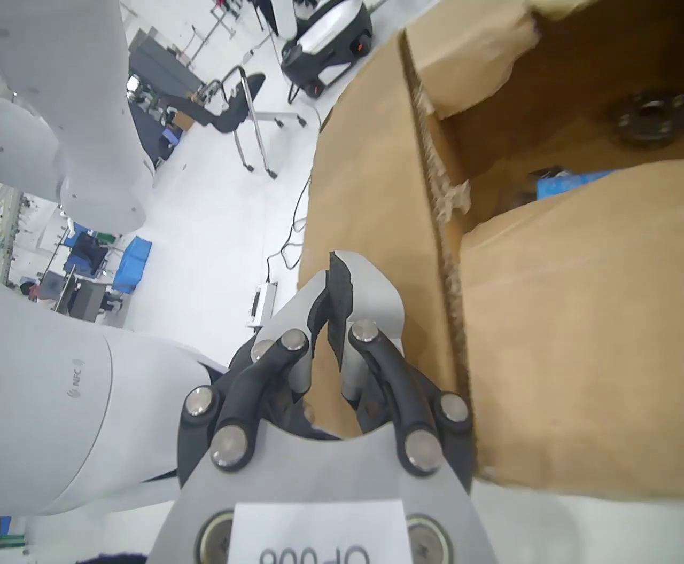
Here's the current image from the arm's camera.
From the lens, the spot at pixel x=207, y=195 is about 8.8 ft away.
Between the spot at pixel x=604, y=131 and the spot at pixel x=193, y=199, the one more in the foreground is the spot at pixel x=604, y=131.
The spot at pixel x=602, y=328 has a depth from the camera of 0.2 ft.
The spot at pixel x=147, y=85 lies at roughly 11.0 ft from the camera.
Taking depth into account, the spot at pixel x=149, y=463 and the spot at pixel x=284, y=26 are 7.6 ft apart.
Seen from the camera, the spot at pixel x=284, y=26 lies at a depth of 5.4 ft.
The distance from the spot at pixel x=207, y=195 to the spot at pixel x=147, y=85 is 7.5 ft.
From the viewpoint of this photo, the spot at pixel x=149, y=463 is 0.9 ft away.
